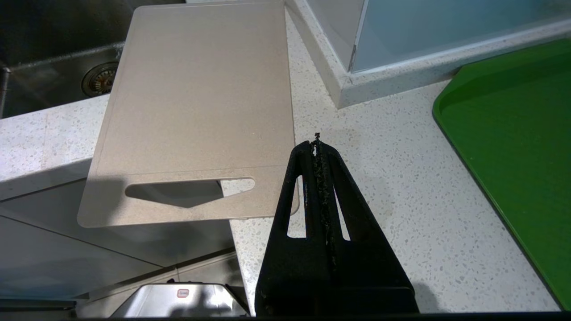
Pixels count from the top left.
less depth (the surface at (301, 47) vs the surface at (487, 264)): surface at (487, 264)
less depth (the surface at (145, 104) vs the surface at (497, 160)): surface at (497, 160)
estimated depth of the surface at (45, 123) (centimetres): 39.4
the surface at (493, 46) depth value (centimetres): 37.4
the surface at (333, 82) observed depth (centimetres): 36.6
